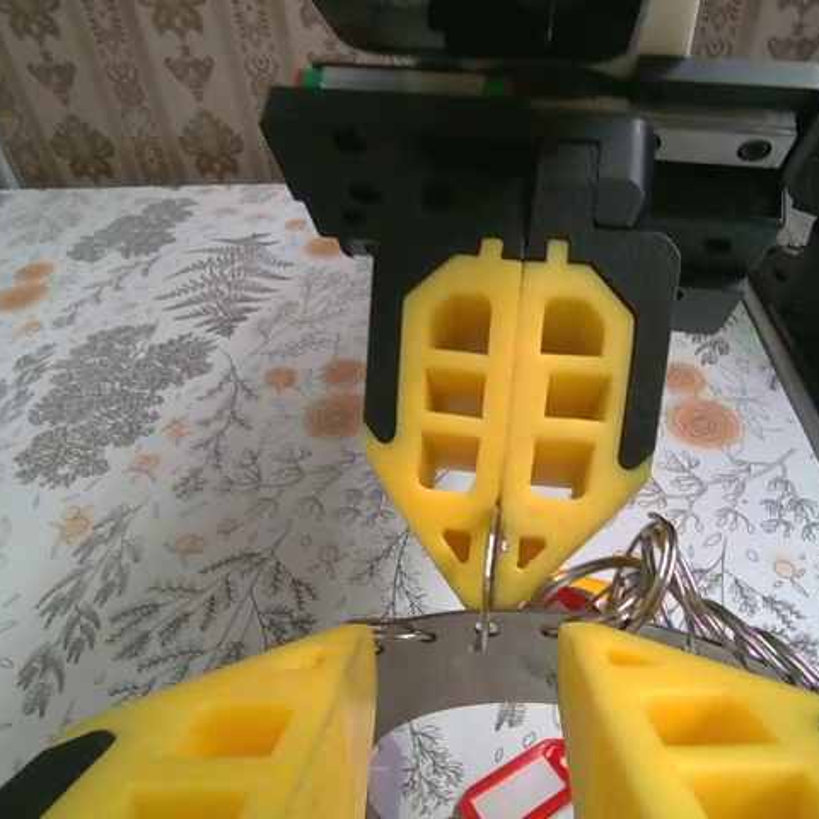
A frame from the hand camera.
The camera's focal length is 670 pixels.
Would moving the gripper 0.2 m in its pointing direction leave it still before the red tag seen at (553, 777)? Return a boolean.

false

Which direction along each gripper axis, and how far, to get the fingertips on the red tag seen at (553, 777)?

right by 32 mm, down by 141 mm, forward by 81 mm

